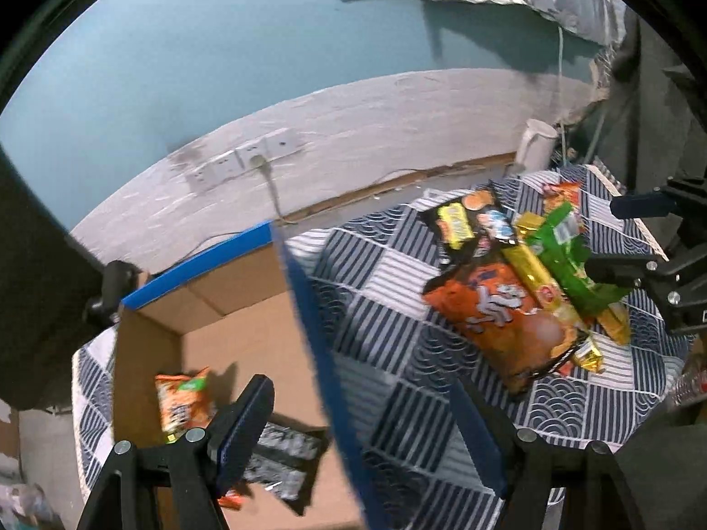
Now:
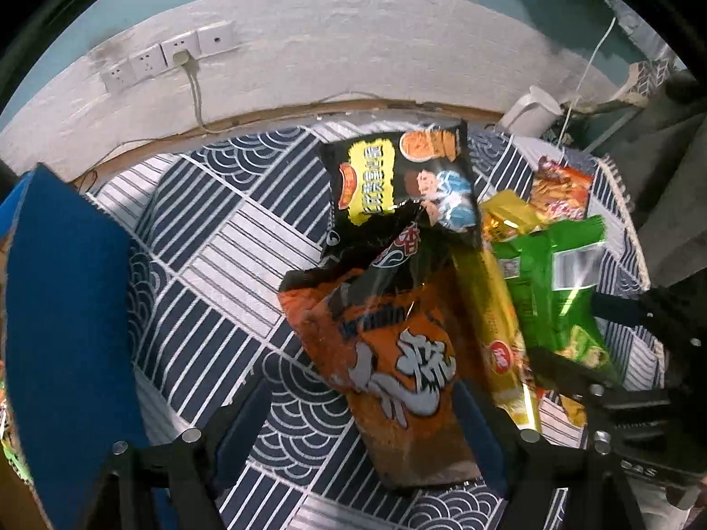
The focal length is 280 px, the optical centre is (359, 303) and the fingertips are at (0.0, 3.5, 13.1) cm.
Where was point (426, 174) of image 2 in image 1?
[482, 215]
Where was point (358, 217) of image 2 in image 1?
[456, 245]
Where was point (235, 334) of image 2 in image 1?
[405, 319]
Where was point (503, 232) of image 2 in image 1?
[528, 233]
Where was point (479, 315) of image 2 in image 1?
[527, 277]
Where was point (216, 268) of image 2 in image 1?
[383, 286]
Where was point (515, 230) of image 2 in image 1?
[535, 230]
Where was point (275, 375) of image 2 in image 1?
[431, 337]
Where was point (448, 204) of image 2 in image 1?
[497, 226]
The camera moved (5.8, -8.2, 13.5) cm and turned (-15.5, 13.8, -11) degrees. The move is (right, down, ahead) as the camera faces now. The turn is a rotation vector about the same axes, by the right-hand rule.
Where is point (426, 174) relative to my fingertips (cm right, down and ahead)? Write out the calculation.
In image 1: (482, 215)
Lens distortion: large, but it mostly cancels out here
Corrected for the turn = (482, 215) rotated by (15.5, -13.8, 11) degrees = (439, 155)
Disparity in y = 155 - 174 = -19 px
Pixels from centre = 155 - 303 = -148 px
Depth = (focal length · move down - pixels from centre · move ahead) / disparity = (280 · (-8.2) - (-148) · 13.5) / (-19) = (-2296 - (-1998)) / (-19) = -298 / (-19) = 15.7 cm
Right of the camera ≈ 4.2 cm
Down from the camera ≈ -7.9 cm
Offset = (right, down, depth) - fingertips = (4.2, -7.9, 15.7) - (0.0, 3.5, 13.1) = (4.2, -11.4, 2.6) cm
Between the fingers? no
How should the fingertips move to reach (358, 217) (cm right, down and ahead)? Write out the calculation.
In image 1: (456, 245)
Lens distortion: too large to triangulate
Depth by eye ≈ 15.9 cm
Right of the camera = (x - centre x) · depth / focal length = (358 - 359) · 15.9 / 280 = -0.1 cm
Down from the camera = (y - centre y) · depth / focal length = (217 - 303) · 15.9 / 280 = -4.9 cm
Offset = (right, down, depth) - fingertips = (-0.1, -4.9, 15.9) - (0.0, 3.5, 13.1) = (-0.1, -8.4, 2.8) cm
Between the fingers? no
